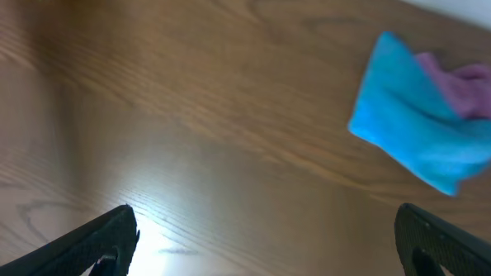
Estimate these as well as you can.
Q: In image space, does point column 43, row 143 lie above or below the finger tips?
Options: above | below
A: above
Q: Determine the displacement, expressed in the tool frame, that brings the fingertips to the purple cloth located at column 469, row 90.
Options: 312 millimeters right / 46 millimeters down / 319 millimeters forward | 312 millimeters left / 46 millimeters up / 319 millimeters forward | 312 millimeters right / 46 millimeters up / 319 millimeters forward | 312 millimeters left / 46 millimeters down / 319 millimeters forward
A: 312 millimeters right / 46 millimeters down / 319 millimeters forward
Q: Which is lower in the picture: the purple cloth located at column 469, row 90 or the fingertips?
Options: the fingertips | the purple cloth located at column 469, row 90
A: the fingertips
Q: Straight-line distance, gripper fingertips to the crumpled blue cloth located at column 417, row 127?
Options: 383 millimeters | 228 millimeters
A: 383 millimeters
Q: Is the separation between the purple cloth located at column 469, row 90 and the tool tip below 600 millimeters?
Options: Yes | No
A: Yes
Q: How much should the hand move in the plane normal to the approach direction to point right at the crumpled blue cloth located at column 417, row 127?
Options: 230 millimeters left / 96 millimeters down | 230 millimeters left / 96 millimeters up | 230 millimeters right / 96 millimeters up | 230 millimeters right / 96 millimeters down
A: 230 millimeters right / 96 millimeters down
